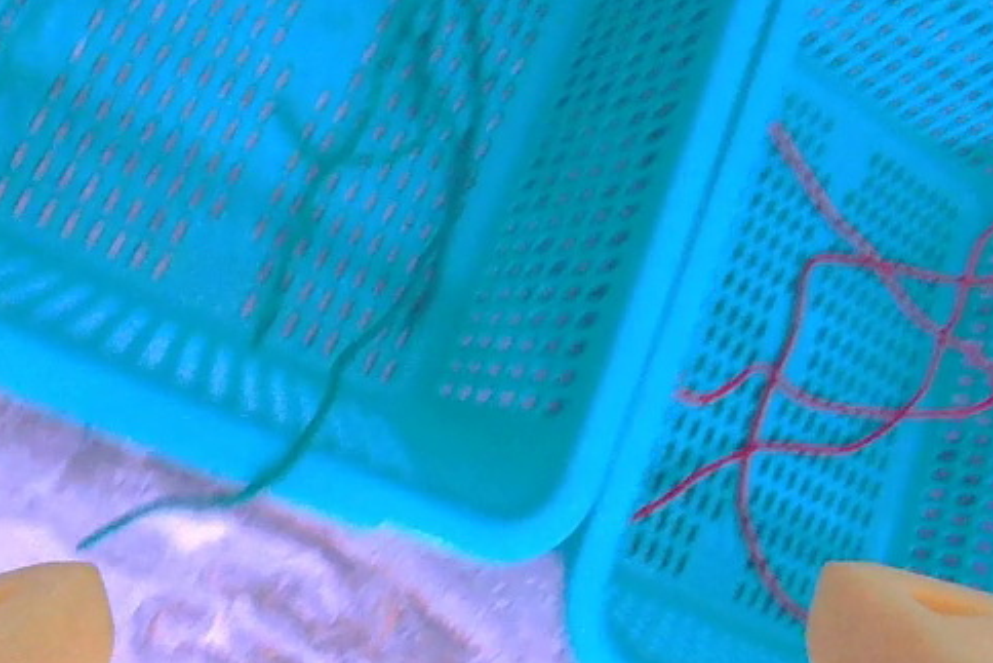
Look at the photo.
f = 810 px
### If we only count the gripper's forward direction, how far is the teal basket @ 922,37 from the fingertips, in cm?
33.8

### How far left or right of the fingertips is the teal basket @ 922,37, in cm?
right by 22.5

